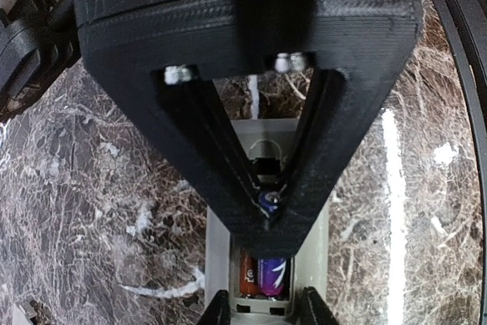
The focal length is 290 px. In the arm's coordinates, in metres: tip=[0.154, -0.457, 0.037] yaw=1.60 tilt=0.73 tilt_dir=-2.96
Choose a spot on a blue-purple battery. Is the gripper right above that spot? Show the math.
Blue-purple battery: pixel (271, 269)
Going straight down, the gripper lands at: (268, 299)
Error right in the picture ≈ 0.002 m
Error up in the picture ≈ 0.013 m
Picture right, in the arm's axes = (cos(yaw), sin(yaw)) = (cos(1.60), sin(1.60)) = (-0.029, 1.000)
Picture up, in the arm's axes = (-sin(yaw), cos(yaw)) = (-1.000, -0.029)
Move = error right * picture right + error up * picture up = 0.002 * (-0.029, 1.000) + 0.013 * (-1.000, -0.029) = (-0.013, 0.002) m
Target = tip + move = (0.154, -0.457) + (-0.013, 0.002) = (0.141, -0.455) m
Length of the move = sqrt((-0.013)^2 + 0.002^2) = 0.013 m
Lined up (within 0.02 m)? 0.013 < 0.02, so yes
